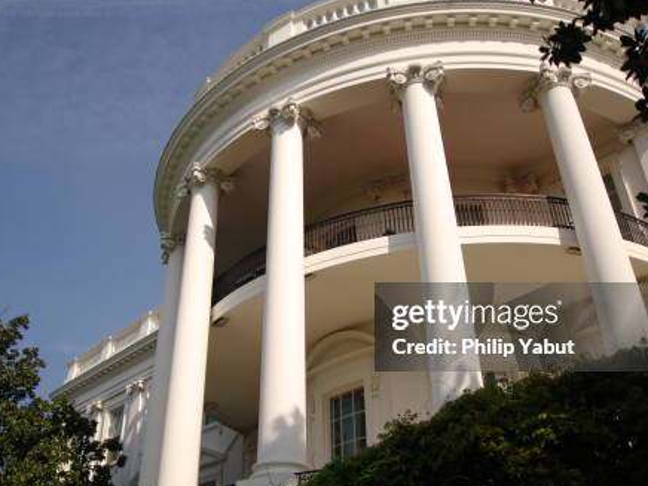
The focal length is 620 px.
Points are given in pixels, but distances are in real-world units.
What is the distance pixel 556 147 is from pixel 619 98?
3.22 m

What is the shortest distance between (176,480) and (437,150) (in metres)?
8.06

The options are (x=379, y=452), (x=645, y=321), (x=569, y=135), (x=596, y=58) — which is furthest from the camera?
(x=596, y=58)

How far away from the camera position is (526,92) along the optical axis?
13.8m

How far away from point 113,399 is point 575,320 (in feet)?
69.7

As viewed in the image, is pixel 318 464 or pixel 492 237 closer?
pixel 492 237

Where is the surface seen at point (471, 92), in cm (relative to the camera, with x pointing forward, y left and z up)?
(1454, -342, 348)

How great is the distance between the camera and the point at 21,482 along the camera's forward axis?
49.8 feet

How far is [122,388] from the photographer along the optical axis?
27.2 m

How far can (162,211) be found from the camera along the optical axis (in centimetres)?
1880

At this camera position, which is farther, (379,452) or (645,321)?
(645,321)

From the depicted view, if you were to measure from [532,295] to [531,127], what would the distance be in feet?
16.1

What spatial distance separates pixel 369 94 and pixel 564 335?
6567mm

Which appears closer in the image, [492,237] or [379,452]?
[379,452]

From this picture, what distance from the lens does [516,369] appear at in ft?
42.2

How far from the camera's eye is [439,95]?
13705 mm

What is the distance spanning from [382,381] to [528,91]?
7.22 metres

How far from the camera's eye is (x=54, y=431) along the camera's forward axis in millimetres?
17502

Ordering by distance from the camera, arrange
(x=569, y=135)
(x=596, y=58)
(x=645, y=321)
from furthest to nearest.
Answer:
(x=596, y=58) → (x=569, y=135) → (x=645, y=321)

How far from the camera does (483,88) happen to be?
45.9 feet

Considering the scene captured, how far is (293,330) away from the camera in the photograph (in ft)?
36.4

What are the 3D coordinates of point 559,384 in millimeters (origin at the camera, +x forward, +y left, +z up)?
(5935, -2179, -1307)

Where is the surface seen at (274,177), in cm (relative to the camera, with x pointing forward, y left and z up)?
(1322, 107, 140)
